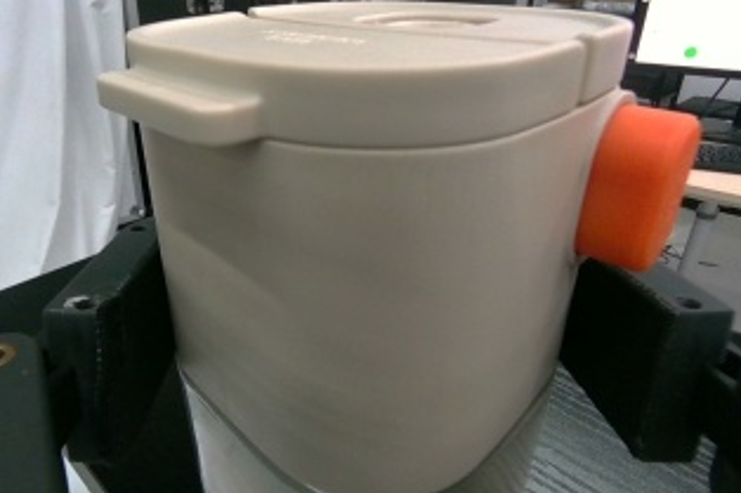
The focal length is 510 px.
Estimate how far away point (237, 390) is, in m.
0.074
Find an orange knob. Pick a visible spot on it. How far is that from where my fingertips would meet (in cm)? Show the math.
Where the fingertips would meet: pixel (351, 243), depth ≈ 11.2 cm
Orange knob: pixel (635, 185), depth ≈ 6.3 cm
Ahead = object depth - fingertip depth = 6.3 - 11.2 = -4.9 cm
Right of the fingertips ≈ 3.2 cm
Down from the fingertips ≈ -1.0 cm
Total distance = √(ahead² + right² + down²) = √((-4.9)² + 3.2² + (-1.0)²) = 5.9 cm
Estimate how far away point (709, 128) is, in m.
1.266
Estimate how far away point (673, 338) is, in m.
0.072
